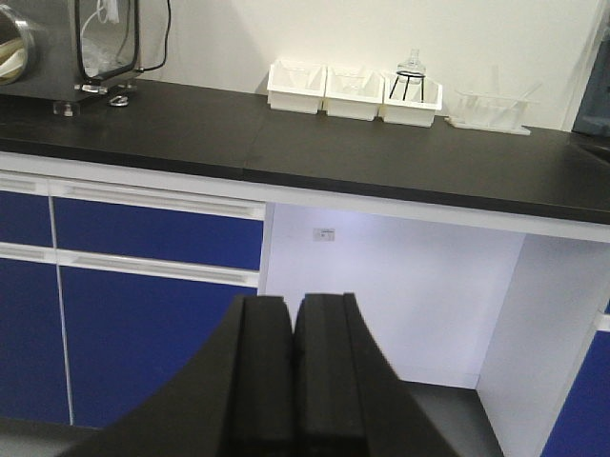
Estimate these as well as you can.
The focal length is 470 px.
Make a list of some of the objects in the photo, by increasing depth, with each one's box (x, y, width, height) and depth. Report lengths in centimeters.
1. blue drawer cabinet: [0, 190, 52, 57]; 88.9 cm
2. blue drawer cabinet: [54, 198, 209, 72]; 89.0 cm
3. blue drawer cabinet: [61, 268, 194, 159]; 98.4 cm
4. blue drawer cabinet: [0, 259, 70, 165]; 104.3 cm
5. white plastic basket: [379, 72, 63, 56]; 125.7 cm
6. white plastic basket: [267, 60, 60, 54]; 130.8 cm
7. white plastic basket: [324, 67, 60, 54]; 130.9 cm

